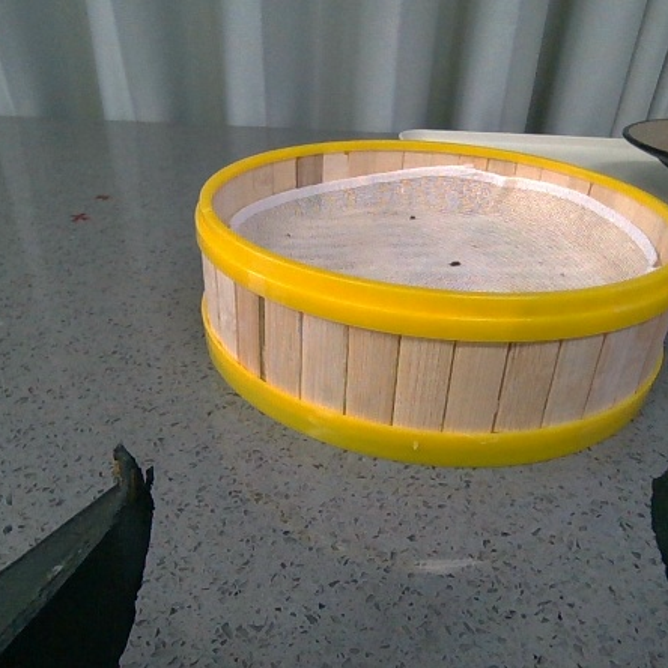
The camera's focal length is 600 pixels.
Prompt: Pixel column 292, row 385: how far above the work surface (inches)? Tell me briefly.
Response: It's 0.8 inches up.

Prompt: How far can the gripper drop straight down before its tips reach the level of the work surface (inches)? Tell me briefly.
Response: The drop is 2.8 inches.

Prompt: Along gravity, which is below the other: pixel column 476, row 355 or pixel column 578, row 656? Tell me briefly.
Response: Pixel column 578, row 656 is lower.

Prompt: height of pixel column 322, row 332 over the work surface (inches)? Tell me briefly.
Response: It's 1.8 inches up.

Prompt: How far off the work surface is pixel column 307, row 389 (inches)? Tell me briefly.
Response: Its height is 0.8 inches.

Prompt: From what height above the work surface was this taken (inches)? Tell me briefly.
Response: The camera is at 5.7 inches.

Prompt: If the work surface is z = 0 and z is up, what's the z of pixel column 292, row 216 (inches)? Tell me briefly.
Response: Its height is 1.3 inches.

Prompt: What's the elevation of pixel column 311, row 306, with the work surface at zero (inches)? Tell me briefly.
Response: Its height is 2.2 inches.

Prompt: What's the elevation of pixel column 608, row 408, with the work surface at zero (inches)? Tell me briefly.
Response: It's 0.6 inches up.

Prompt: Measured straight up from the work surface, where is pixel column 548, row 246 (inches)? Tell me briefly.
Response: It's 1.2 inches up.

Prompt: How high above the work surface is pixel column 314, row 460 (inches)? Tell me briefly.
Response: Its height is 0.0 inches.

